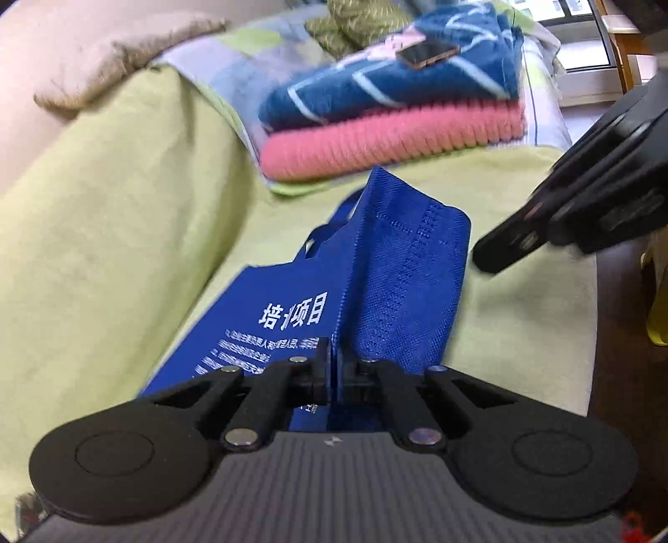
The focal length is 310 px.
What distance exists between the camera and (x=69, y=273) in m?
0.355

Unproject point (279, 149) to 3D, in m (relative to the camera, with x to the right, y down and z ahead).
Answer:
(-0.106, -0.234, 0.568)

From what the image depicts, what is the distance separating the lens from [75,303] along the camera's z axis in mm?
361

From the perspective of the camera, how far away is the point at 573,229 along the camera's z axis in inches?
3.98

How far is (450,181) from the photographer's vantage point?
0.368 metres

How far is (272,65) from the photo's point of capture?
60.6 centimetres

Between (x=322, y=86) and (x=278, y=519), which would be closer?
(x=278, y=519)

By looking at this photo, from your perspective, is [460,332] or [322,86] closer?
[460,332]

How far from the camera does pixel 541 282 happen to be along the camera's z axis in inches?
8.11

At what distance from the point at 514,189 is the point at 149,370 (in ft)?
1.962

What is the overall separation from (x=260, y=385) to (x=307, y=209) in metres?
0.500

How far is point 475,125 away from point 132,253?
1.812ft

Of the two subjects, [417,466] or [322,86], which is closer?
[417,466]

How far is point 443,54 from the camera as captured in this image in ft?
1.082

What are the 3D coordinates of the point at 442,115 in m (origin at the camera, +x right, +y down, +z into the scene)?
(0.148, -0.211, 0.372)

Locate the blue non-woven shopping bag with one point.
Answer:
(393,267)

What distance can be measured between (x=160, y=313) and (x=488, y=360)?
491mm

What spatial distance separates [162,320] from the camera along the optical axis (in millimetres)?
473
